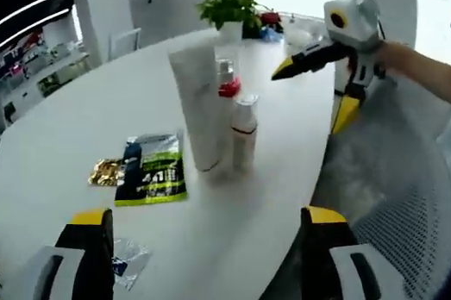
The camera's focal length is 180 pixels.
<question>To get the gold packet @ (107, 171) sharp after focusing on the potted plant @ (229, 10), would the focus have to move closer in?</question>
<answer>yes</answer>
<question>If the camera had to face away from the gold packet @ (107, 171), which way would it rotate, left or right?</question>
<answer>right</answer>
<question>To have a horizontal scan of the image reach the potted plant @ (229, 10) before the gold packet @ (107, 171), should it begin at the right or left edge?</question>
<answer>right</answer>
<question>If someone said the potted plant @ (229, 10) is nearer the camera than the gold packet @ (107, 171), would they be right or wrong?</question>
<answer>wrong</answer>
